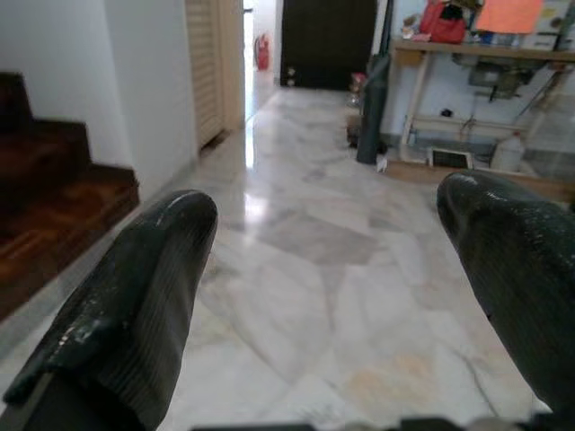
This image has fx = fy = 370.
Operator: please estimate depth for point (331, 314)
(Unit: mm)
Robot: 1207 mm
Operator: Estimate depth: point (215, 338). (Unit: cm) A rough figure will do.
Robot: 109 cm
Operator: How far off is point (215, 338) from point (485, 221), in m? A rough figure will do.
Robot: 1.11 m
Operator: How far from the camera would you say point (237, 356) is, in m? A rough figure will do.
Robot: 1.04 m
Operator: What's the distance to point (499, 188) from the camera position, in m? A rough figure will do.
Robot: 0.08 m
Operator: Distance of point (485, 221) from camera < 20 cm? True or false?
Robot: True
